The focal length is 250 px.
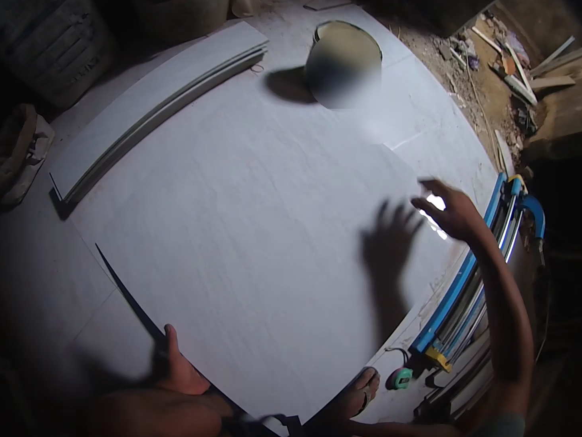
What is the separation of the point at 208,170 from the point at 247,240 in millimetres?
170

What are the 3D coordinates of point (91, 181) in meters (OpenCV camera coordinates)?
(-0.475, -0.105, 0.444)

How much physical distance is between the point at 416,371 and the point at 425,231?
19.18 inches

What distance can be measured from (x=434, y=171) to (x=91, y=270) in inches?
38.65

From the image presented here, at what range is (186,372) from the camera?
0.353 m

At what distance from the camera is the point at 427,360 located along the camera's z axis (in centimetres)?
60.2

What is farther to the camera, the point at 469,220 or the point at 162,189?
the point at 162,189

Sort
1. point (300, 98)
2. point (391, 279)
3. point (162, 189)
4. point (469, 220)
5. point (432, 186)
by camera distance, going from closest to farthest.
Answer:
point (469, 220) → point (432, 186) → point (391, 279) → point (162, 189) → point (300, 98)

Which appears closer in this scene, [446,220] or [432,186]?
[446,220]

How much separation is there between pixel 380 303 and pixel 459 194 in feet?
0.785

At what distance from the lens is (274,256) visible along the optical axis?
0.435 m

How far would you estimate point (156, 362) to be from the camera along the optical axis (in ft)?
1.449

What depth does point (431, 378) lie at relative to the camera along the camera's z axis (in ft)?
1.950

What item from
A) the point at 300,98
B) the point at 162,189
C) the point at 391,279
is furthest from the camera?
the point at 300,98

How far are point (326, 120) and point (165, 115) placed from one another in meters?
0.385

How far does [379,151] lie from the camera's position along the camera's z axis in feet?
1.667

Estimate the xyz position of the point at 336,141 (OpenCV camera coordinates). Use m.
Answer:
(0.100, -0.166, 0.508)

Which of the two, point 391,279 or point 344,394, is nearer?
point 391,279

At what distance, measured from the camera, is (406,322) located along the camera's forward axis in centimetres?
58.9

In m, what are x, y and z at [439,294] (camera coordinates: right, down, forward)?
(0.459, 0.217, 0.625)

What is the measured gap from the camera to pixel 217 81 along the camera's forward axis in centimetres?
53.3

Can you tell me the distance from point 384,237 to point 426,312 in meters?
0.363

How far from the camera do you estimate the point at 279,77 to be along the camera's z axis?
560 mm
